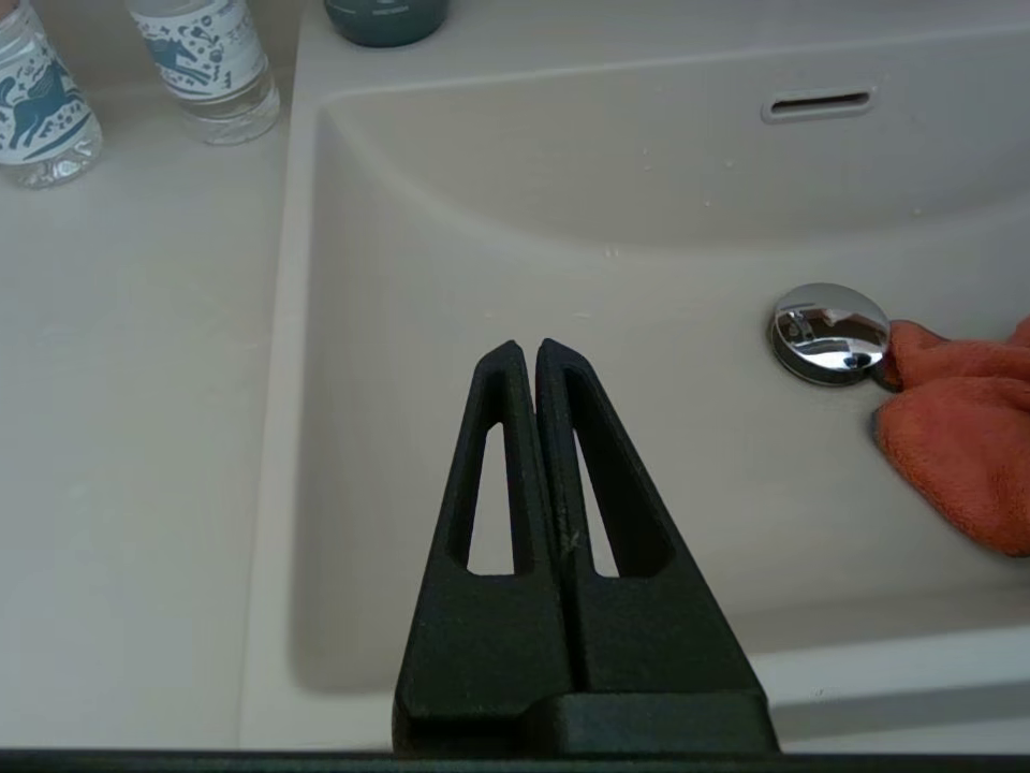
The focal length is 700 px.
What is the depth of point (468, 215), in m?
0.439
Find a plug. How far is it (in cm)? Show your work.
Position in the image: (830, 332)
Edges: (768, 321), (888, 348)
Span in the image = sqrt((888 - 768)^2 + (348 - 321)^2) = 123 px
Physical span: about 6.8 cm
Depth = focal length * physical span / span in the image = 700 * 6.8 / 123 = 38.7 cm
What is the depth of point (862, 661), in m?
0.203
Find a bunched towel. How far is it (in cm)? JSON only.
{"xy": [971, 451], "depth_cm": 35.1}
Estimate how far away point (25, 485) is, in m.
0.334
